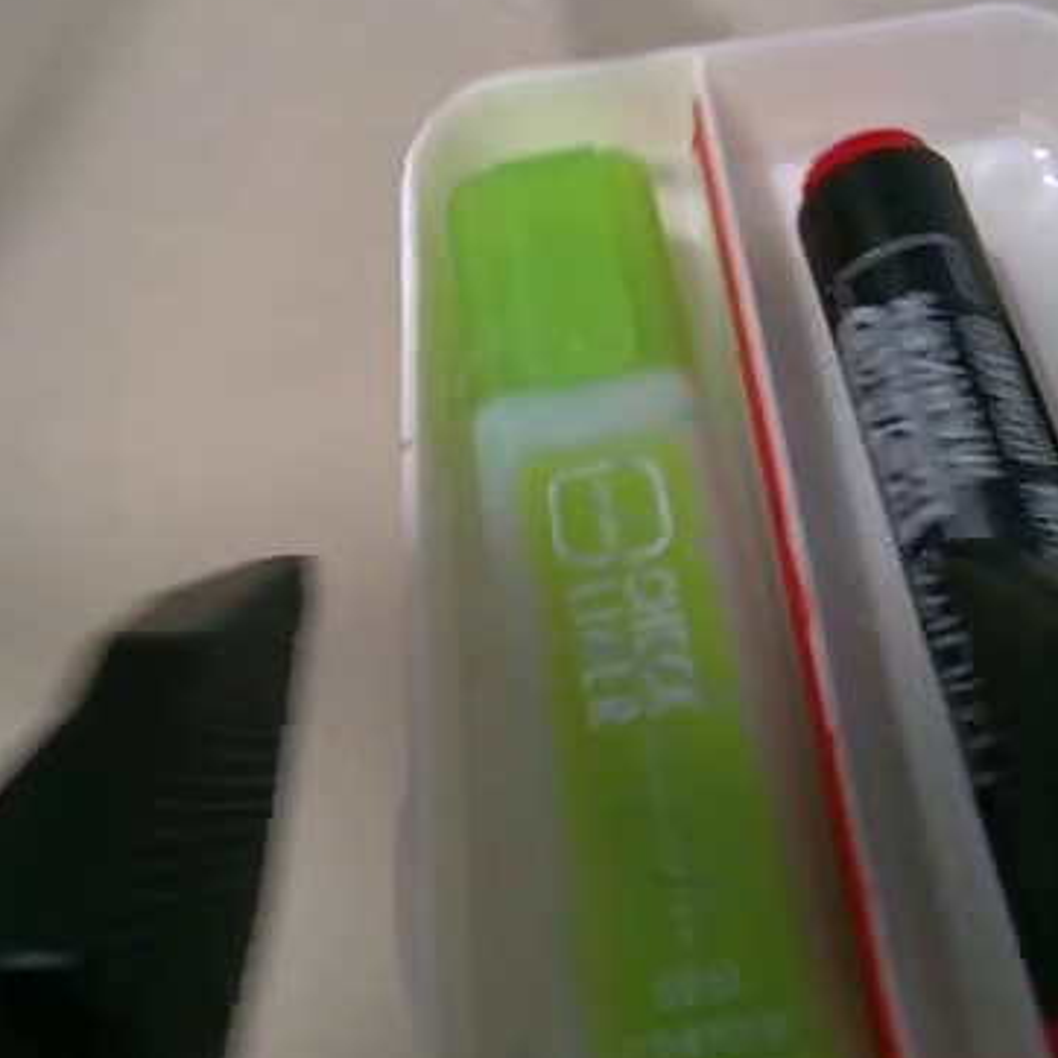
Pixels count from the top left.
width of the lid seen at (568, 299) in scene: 0.027 m
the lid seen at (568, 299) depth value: 0.140 m
